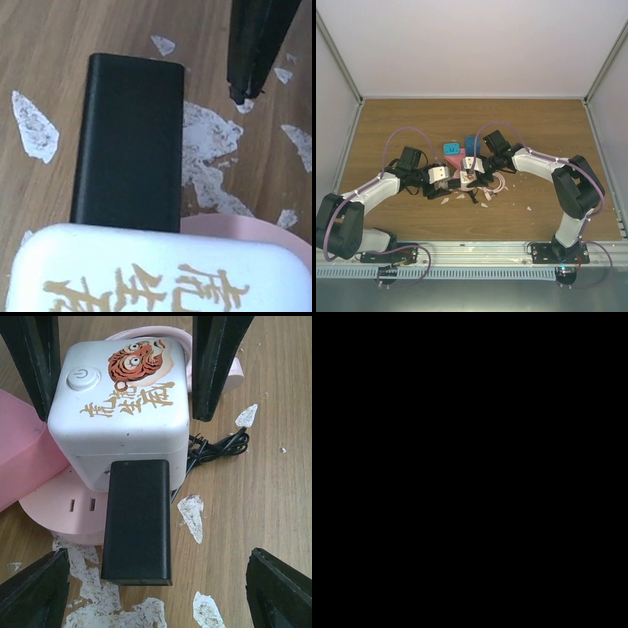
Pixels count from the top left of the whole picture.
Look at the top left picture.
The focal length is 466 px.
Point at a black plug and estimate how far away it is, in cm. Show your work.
Location: (129, 141)
Opposite edges: (80, 137), (181, 147)
Size in the image = sqrt((181 - 80)^2 + (147 - 137)^2) = 101 px
Physical size: about 2.4 cm
Depth = focal length * physical size / size in the image = 466 * 2.4 / 101 = 11.1 cm
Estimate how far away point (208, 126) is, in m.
0.20
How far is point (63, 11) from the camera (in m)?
0.22
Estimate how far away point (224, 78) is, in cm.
21.6
